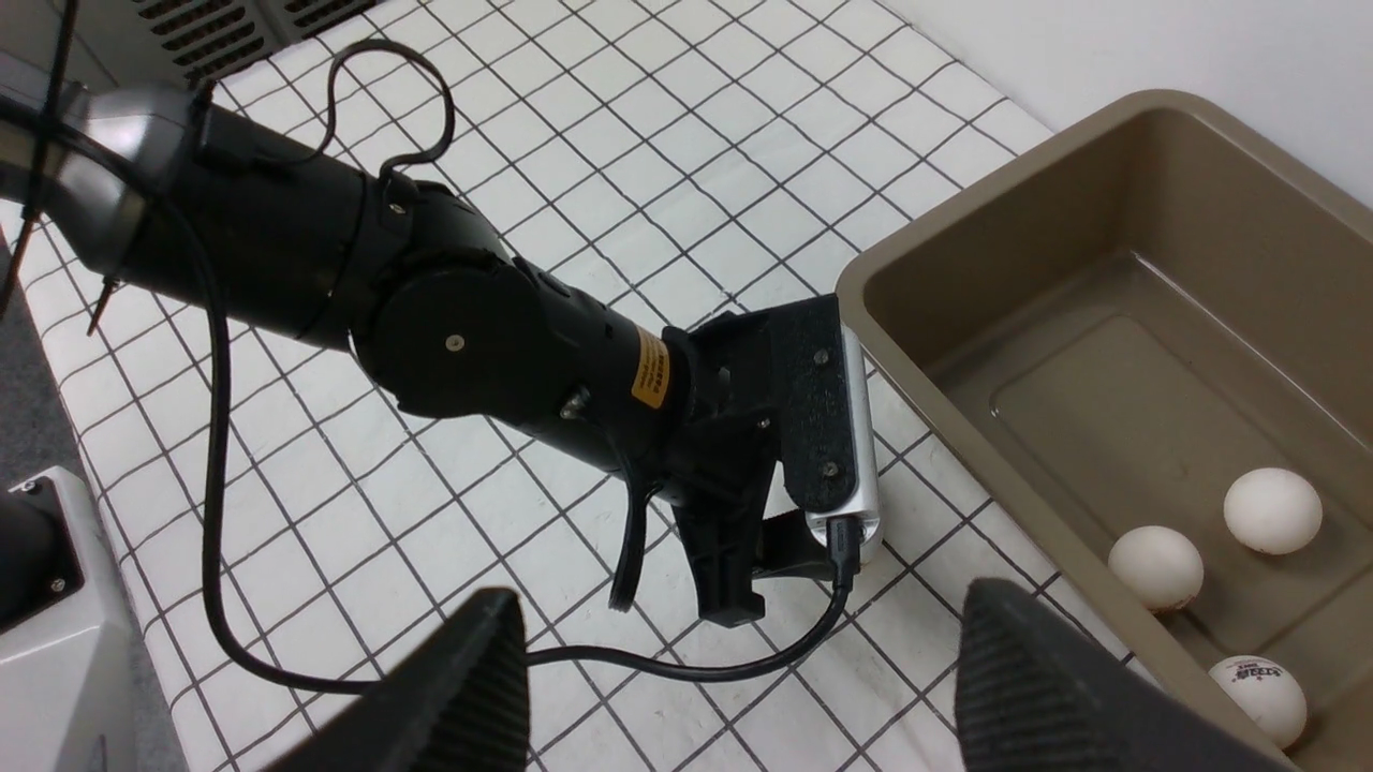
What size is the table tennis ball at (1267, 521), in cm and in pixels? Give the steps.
Actual size: about 3.9 cm
Edge pixels: (1254, 548), (1292, 472)
Size in the image = sqrt((1292 - 1254)^2 + (548 - 472)^2) = 85 px
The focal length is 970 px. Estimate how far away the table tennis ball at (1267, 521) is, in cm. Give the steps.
Depth = focal length * actual size / size in the image = 970 * 3.9 / 85 = 44.5 cm
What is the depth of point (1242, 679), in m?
0.408
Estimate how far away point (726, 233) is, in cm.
61.4
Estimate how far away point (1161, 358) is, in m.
0.529
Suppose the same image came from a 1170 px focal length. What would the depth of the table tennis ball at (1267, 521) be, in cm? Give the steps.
Depth = focal length * actual size / size in the image = 1170 * 3.9 / 85 = 53.7 cm
